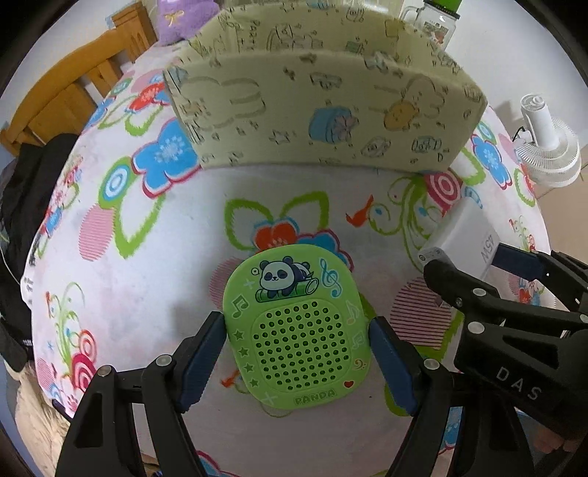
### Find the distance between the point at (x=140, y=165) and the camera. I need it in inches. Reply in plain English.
From the lens, the point at (x=140, y=165) is about 6.5 inches away.

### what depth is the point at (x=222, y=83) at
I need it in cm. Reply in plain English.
The point at (x=222, y=83) has a depth from the camera of 8.6 centimeters.

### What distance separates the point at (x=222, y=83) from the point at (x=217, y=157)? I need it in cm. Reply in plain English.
The 3D distance between the point at (x=222, y=83) and the point at (x=217, y=157) comes to 6.8 centimeters.

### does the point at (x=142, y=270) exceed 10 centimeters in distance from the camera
Yes.

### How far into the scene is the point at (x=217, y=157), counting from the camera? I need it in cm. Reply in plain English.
The point at (x=217, y=157) sits 14.9 centimeters from the camera.

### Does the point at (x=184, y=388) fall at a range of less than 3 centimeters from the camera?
No.

